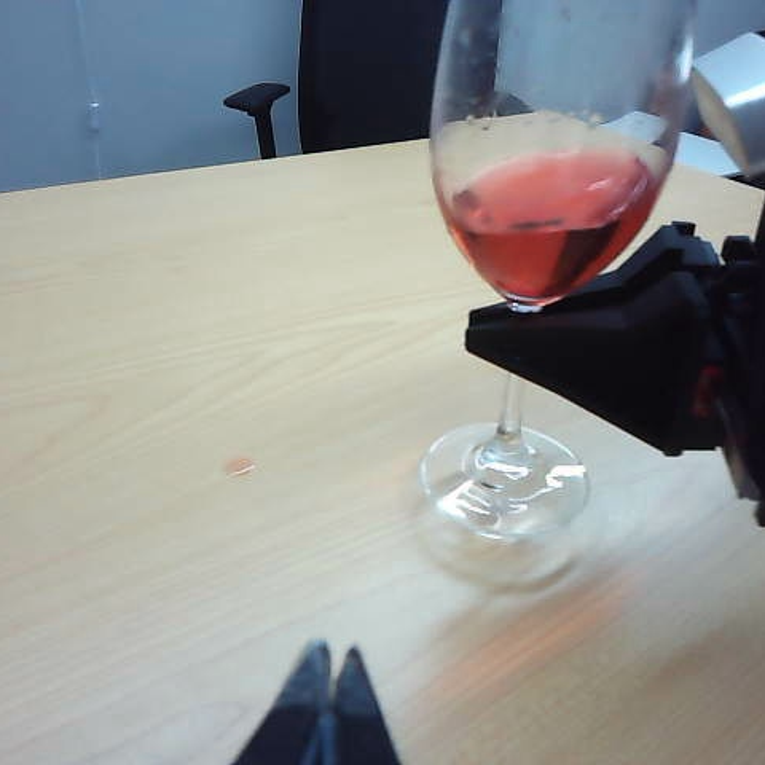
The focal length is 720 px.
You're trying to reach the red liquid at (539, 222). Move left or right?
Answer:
right
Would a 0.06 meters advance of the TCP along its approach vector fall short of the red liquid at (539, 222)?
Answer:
yes
